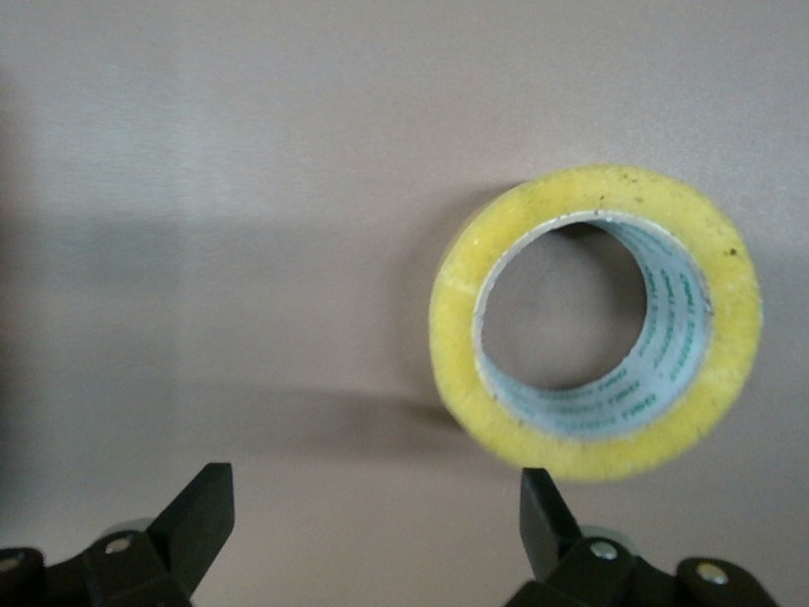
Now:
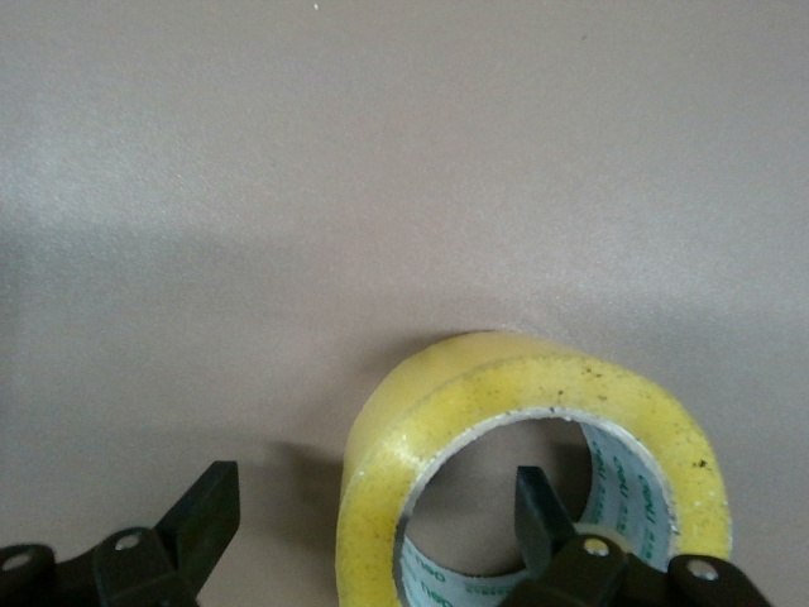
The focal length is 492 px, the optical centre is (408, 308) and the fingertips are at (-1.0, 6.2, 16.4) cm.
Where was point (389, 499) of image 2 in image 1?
[467, 291]
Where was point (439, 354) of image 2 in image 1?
[502, 193]
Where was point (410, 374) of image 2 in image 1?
[480, 208]
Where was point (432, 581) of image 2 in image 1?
[510, 384]
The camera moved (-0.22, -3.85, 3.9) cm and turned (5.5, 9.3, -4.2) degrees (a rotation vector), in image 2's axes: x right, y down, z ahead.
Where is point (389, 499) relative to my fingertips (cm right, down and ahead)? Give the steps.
Match in image 1: (467, 291)
Lens distortion: small
Without the rotation = (467, 291) rotated by (-5.5, -9.3, 4.2) degrees = (386, 340)
Shift in y = 340 − 499 = -159 px
Pixels from centre = 340 − 308 = 32 px
Depth = (focal length × move down − pixels from centre × move ahead) / shift = (492 × (-3.85) − 32 × 3.9) / (-159) = (-1894.2 − 124.8) / (-159) = -2019 / (-159) = 12.7 cm
Right of the camera = (x − centre x) × depth / focal length = (389 − 408) × 12.7 / 492 = -0.5 cm
Down from the camera = (y − centre y) × depth / focal length = (499 − 308) × 12.7 / 492 = 4.9 cm
From the fingertips = (right, down, depth) − fingertips = (-0.5, 4.9, 12.7) − (-1.0, 6.2, 16.4) = (0.5, -1.3, -3.7) cm
Is that point where the fingertips would close? maybe
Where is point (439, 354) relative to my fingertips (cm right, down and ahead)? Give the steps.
Match in image 1: (502, 193)
Lens distortion: small
Without the rotation = (502, 193) rotated by (-5.5, -9.3, 4.2) degrees = (426, 248)
Shift in y = 248 − 354 = -106 px
Pixels from centre = 248 − 308 = -60 px
Depth = (focal length × move down − pixels from centre × move ahead) / shift = (492 × (-3.85) − (-60) × 3.9) / (-106) = (-1894.2 − (-234)) / (-106) = -1660.2 / (-106) = 15.7 cm
Right of the camera = (x − centre x) × depth / focal length = (439 − 408) × 15.7 / 492 = 1.0 cm
Down from the camera = (y − centre y) × depth / focal length = (354 − 308) × 15.7 / 492 = 1.5 cm
From the fingertips = (right, down, depth) − fingertips = (1.0, 1.5, 15.7) − (-1.0, 6.2, 16.4) = (2.0, -4.7, -0.7) cm
Is that point where the fingertips would close? no
